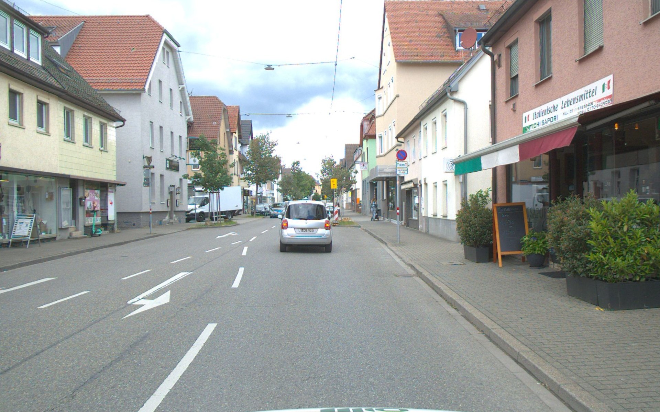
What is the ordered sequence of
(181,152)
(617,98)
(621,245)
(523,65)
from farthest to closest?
(181,152), (523,65), (617,98), (621,245)

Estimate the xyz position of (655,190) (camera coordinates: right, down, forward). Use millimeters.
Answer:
(5052, -184, 8771)

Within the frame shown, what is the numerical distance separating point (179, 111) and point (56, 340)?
125 feet

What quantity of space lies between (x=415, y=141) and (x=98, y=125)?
16.1 m

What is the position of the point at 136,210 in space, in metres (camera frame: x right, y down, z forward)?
(-12.01, 0.43, 33.59)

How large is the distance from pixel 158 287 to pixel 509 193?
29.4 ft

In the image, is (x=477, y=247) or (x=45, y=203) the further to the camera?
(x=45, y=203)

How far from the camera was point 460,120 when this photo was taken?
1964cm

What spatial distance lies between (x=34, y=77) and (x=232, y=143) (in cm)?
4552

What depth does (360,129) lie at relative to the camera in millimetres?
64873

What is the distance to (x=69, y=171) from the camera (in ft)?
78.1

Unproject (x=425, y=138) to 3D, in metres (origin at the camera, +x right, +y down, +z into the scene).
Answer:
(4.19, -2.82, 25.71)

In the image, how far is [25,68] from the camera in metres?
20.2

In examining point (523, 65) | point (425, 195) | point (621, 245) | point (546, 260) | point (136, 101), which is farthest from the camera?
point (136, 101)

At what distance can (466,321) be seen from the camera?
7.40m

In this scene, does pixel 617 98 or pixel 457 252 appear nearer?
pixel 617 98

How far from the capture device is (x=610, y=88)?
9210mm

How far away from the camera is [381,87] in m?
44.9

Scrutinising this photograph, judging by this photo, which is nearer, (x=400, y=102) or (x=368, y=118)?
(x=400, y=102)

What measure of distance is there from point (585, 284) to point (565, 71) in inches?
187

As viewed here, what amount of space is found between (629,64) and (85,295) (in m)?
9.52

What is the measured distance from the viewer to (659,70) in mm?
7855

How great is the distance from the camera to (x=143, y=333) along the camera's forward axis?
648 centimetres
